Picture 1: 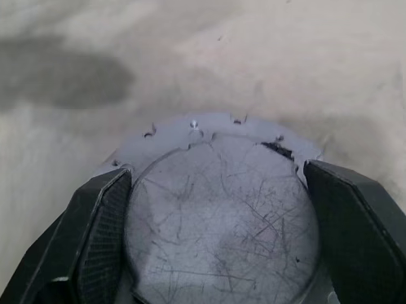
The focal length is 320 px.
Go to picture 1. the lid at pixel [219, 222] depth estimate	0.092 m
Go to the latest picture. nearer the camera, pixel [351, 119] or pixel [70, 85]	Pixel [351, 119]
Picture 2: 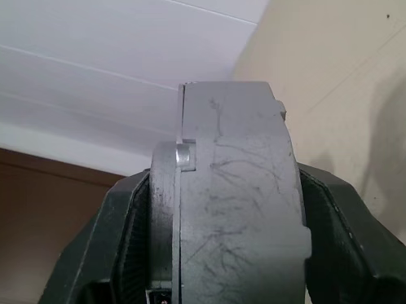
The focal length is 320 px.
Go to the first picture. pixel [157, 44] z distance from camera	0.174 m
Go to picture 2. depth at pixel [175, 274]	0.067 m
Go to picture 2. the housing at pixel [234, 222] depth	0.070 m
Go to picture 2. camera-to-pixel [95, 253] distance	0.062 m
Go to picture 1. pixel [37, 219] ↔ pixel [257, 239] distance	0.088 m
